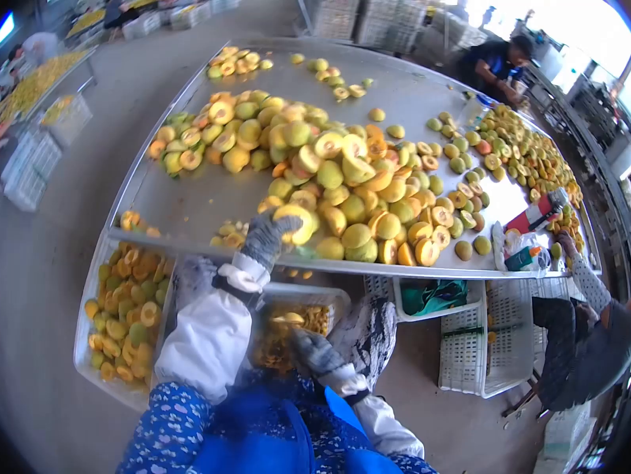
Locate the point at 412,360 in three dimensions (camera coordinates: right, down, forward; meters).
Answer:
(0.386, 0.500, 0.829)

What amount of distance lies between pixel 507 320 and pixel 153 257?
1.421m

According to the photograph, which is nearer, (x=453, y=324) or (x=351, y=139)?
(x=351, y=139)

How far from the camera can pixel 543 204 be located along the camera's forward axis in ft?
1.636

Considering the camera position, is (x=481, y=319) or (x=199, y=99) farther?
(x=199, y=99)

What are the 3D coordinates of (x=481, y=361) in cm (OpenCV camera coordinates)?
(54.7, 41.6, 58.5)

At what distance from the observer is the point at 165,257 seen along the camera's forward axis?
673 millimetres

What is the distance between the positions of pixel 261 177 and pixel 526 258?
31.89 inches

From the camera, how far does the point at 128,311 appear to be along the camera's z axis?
54.2 centimetres

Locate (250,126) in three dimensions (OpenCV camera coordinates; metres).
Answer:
(-0.164, -0.279, 0.553)

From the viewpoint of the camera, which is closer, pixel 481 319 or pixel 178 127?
pixel 178 127

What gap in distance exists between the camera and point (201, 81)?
74.7cm

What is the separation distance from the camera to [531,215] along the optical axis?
1.801 ft

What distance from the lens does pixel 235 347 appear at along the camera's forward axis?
312 millimetres

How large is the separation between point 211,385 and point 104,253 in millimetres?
769

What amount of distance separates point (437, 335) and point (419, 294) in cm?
43.3

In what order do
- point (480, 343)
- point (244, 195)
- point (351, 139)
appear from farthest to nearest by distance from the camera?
point (480, 343), point (244, 195), point (351, 139)

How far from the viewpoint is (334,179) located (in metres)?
0.508

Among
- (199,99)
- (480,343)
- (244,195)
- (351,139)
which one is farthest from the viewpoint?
(199,99)

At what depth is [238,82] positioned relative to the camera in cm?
80.3

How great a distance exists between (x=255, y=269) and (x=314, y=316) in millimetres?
489

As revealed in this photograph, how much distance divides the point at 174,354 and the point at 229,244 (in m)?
0.288

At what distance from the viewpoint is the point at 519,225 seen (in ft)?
2.025
